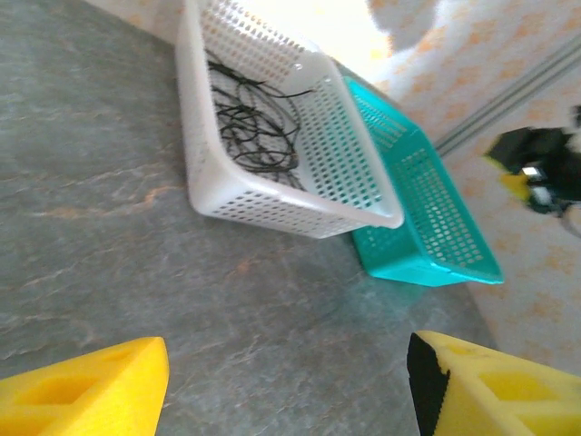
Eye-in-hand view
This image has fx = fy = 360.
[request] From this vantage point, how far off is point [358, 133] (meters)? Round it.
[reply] Estimated at 0.50 m.
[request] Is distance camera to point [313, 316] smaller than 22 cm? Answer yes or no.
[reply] no
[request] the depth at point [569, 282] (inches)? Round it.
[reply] That's 26 in.
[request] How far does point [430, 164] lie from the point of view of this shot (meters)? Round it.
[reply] Looks like 0.69 m.
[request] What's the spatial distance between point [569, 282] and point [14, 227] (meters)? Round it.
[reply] My estimate is 0.83 m.
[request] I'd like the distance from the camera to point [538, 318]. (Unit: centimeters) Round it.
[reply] Maybe 68 cm.
